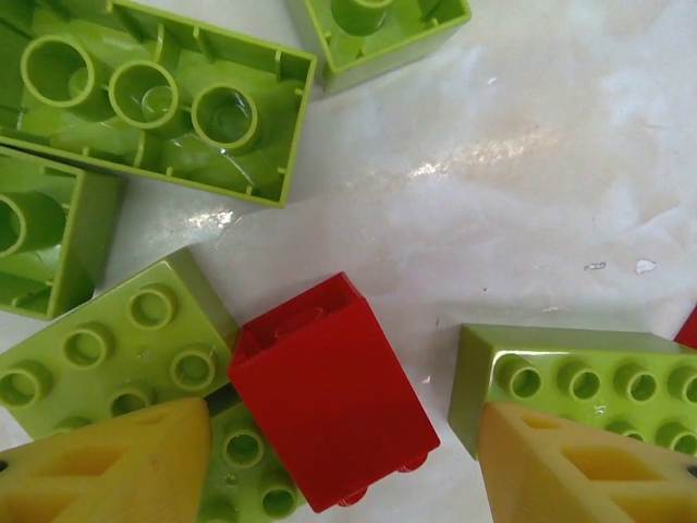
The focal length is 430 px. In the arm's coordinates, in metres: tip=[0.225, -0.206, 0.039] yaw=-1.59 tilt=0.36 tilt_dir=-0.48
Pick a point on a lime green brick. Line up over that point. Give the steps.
Lime green brick: at (627, 384)
Where the gripper would land: (345, 421)
Gap right in the picture: about 0.074 m
Gap up in the picture: about 0.002 m
Picture right, in the arm's axes = (cos(yaw), sin(yaw)) = (cos(-1.59), sin(-1.59)) = (-0.019, -1.000)
Picture up, in the arm's axes = (-sin(yaw), cos(yaw)) = (1.000, -0.019)
Move = gap right * picture right + gap up * picture up = 0.074 * (-0.019, -1.000) + 0.002 * (1.000, -0.019) = (0.001, -0.074) m
New position = tip + move = (0.225, -0.206) + (0.001, -0.074) = (0.226, -0.280) m
Distance to move = sqrt(0.001^2 + (-0.074)^2) = 0.074 m
Lined up already (within 0.02 m)? 0.074 >= 0.02, so no
